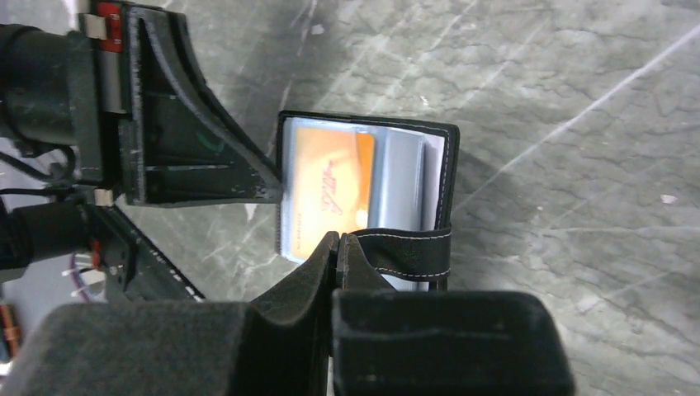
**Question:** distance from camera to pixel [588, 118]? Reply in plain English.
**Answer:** Along the camera's viewing axis, pixel [588, 118] is 15.8 centimetres out.

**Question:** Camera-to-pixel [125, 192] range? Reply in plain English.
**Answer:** The camera sees pixel [125, 192] at a depth of 19.4 centimetres.

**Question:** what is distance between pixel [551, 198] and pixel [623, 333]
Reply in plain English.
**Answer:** Measured point to point, pixel [551, 198] and pixel [623, 333] are 6.9 centimetres apart.

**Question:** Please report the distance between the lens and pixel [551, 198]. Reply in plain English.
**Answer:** From the lens, pixel [551, 198] is about 17.0 centimetres away.

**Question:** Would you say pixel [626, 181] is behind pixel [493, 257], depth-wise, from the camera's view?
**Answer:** No

